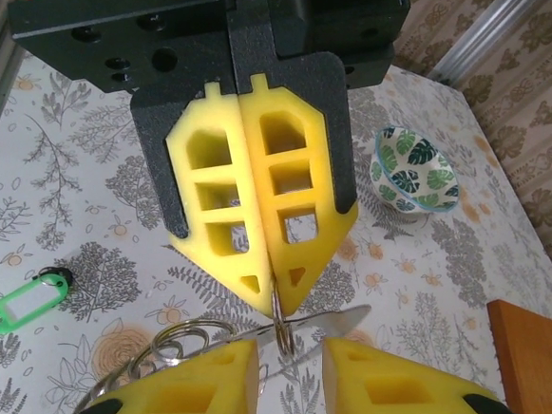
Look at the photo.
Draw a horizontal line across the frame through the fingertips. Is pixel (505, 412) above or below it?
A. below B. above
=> A. below
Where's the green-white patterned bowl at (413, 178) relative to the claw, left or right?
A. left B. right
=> B. right
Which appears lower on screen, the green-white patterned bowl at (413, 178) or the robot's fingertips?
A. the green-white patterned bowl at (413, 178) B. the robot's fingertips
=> B. the robot's fingertips
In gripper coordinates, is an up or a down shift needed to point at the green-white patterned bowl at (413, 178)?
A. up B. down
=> B. down
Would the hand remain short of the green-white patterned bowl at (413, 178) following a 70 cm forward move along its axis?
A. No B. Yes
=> A. No
